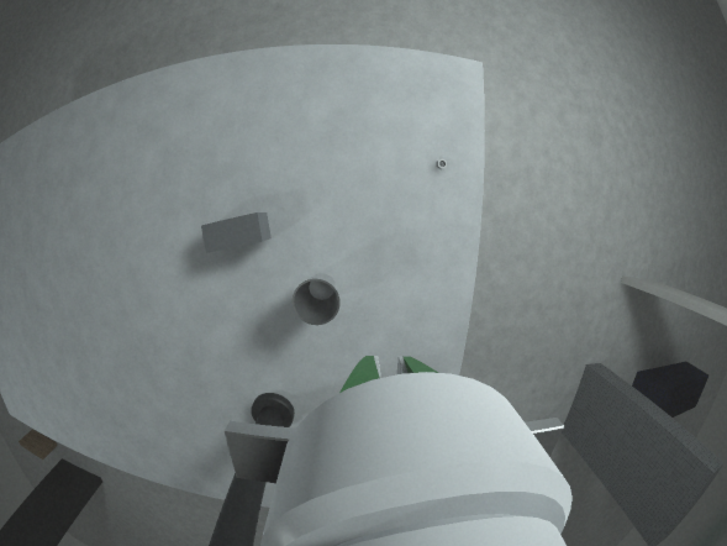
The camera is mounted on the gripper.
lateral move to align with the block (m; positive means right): -0.200
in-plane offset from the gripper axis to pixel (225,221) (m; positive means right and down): [-0.218, -0.070]
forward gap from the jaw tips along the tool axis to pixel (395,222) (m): 0.385
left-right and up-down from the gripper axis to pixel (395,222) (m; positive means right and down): [0.052, -0.061]
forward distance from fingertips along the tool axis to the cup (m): 0.378
